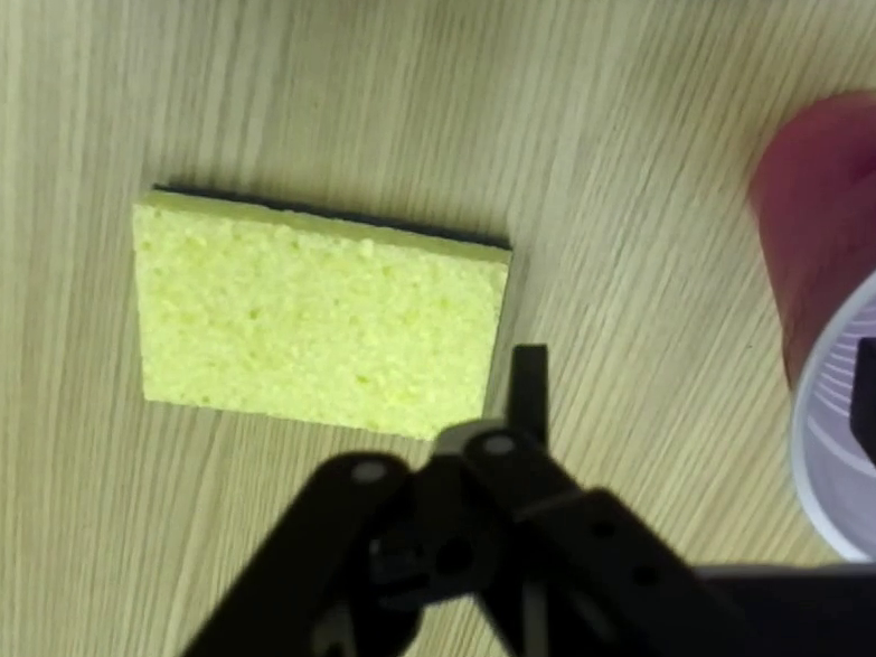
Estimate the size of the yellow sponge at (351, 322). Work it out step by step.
True size ≈ 11.0 cm
Edges: (138, 293), (494, 343)
Size in the image = √((494 - 138)² + (343 - 293)²) = 359 px
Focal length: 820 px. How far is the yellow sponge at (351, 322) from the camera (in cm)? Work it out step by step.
Depth = focal length × true size / size in the image = 820 × 11.0 / 359 = 25.1 cm
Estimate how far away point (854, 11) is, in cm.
22.6
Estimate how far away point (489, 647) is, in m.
0.347
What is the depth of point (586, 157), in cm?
24.7
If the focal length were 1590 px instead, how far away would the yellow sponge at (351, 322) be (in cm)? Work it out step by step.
Depth = focal length × true size / size in the image = 1590 × 11.0 / 359 = 48.7 cm
